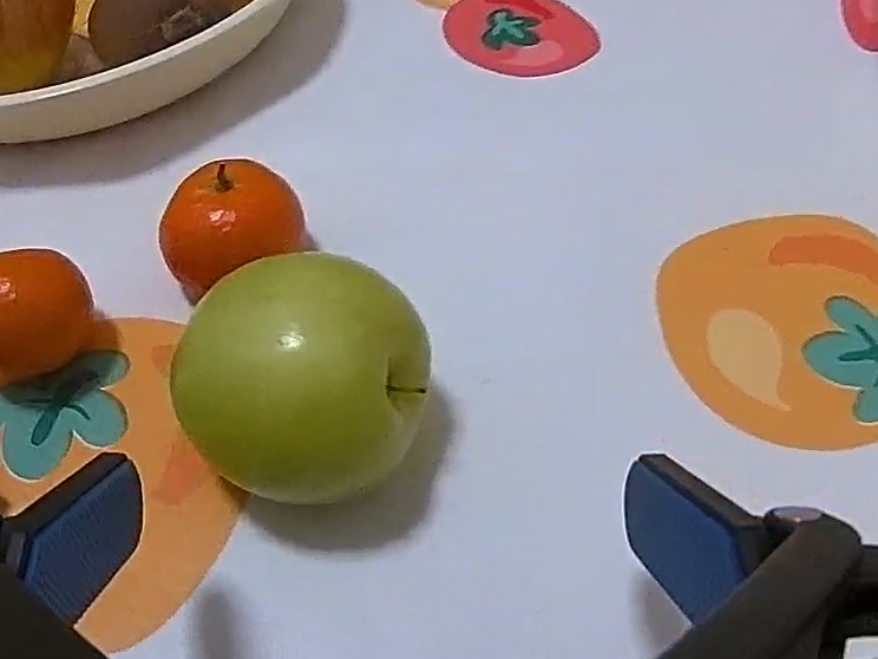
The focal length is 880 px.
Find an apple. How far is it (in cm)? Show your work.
Position in the image: (302, 359)
Endpoints: (246, 489), (359, 263)
Size in the image = √((359 - 246)² + (489 - 263)²) = 253 px
True size ≈ 5.2 cm
Depth = focal length × true size / size in the image = 880 × 5.2 / 253 = 18.1 cm
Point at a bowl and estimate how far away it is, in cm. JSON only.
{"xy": [105, 98], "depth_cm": 26.5}
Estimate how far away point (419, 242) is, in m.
0.252
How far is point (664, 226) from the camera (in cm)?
25.1
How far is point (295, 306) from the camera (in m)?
0.175
